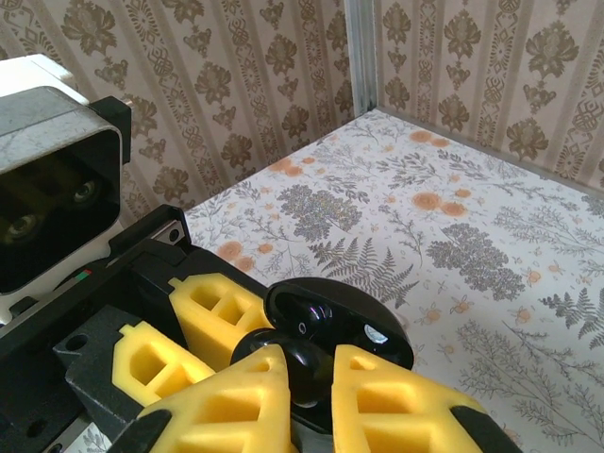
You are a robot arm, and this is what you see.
[request] Estimate the true distance between the surface at (208, 143) and the surface at (315, 159). A rough figure will do. Reply in plain English.
[reply] Just about 204 millimeters.
[request] I'd like the distance from the camera to the surface at (344, 297). A rough figure will do. Reply in plain English.
[reply] That's 109 millimeters.
[request] does the camera sit more than 300 millimeters from the surface at (454, 69)
[reply] Yes.
[request] From the camera, how far is the surface at (19, 216)? A rough figure will do. Reply in plain English.
[reply] Depth: 95 millimeters.
[request] Less than 400 millimeters from the camera: is that where the surface at (305, 234) is?
[reply] No.
